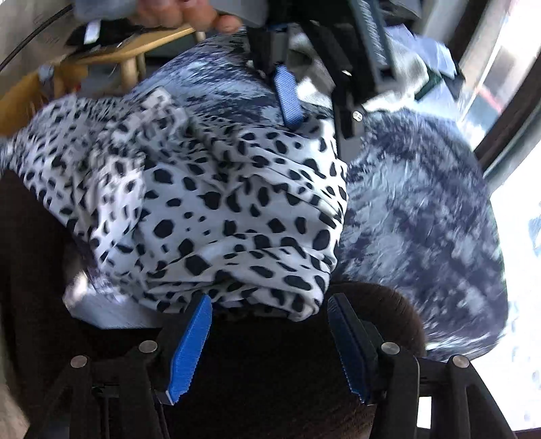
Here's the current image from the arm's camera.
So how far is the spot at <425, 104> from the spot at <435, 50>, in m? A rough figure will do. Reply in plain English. The 3D distance between the spot at <425, 104> and the spot at <435, 50> comes to 0.27 m.
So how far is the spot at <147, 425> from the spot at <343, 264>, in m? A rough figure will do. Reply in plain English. The 3D distance between the spot at <147, 425> and the spot at <343, 264> comes to 0.19 m.
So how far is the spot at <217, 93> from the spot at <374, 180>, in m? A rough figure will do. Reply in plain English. The 3D distance between the spot at <217, 93> and the spot at <374, 180> comes to 0.25 m.
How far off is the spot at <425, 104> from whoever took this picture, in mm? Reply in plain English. The depth of the spot at <425, 104> is 433 mm.
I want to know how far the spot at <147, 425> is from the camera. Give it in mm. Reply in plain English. From the lens, the spot at <147, 425> is about 36 mm away.
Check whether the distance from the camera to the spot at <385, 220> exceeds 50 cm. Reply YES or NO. NO
